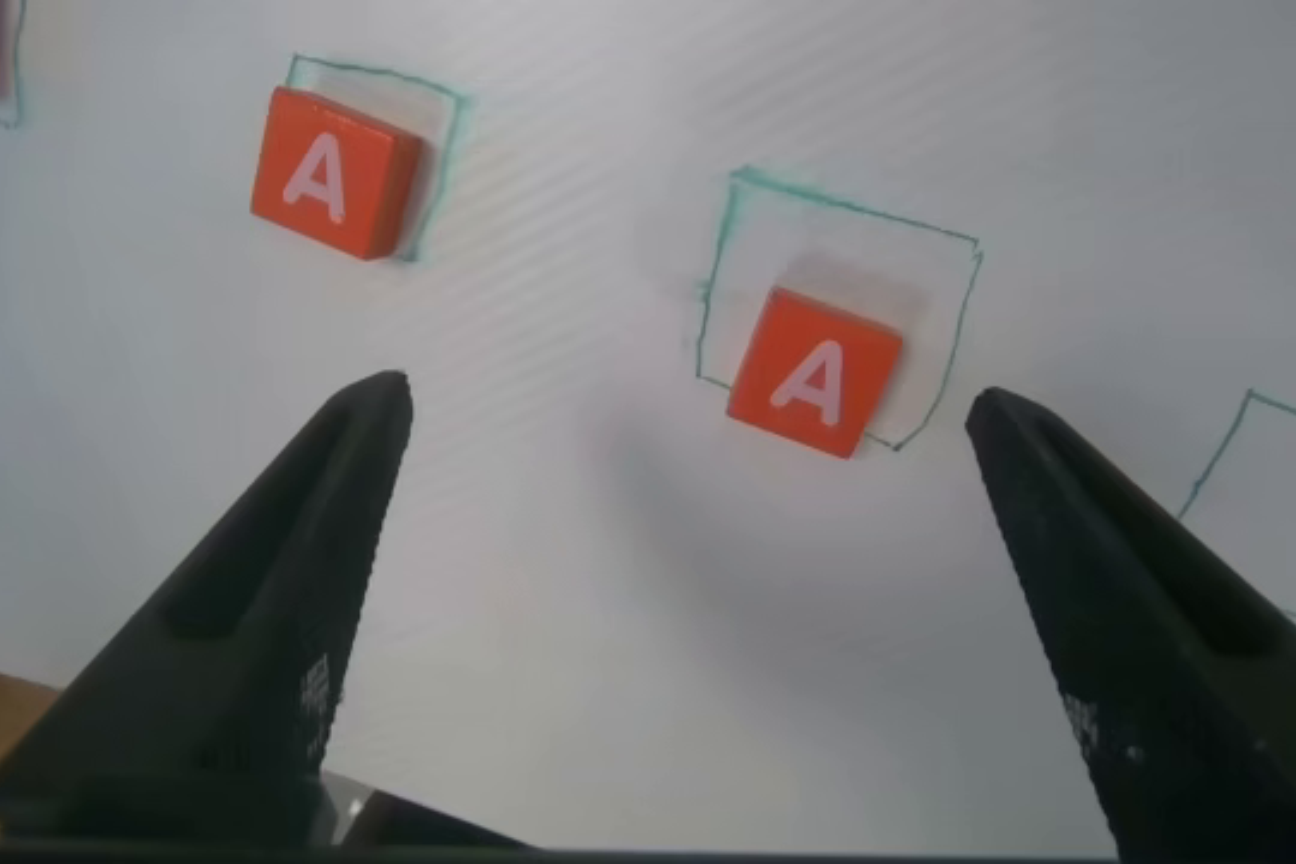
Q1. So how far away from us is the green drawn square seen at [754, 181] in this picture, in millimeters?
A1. 173 mm

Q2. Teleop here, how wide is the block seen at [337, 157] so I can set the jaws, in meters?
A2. 0.033 m

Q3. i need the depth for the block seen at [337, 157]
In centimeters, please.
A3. 17.2 cm

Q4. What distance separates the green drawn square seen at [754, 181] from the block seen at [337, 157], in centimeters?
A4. 9.3 cm

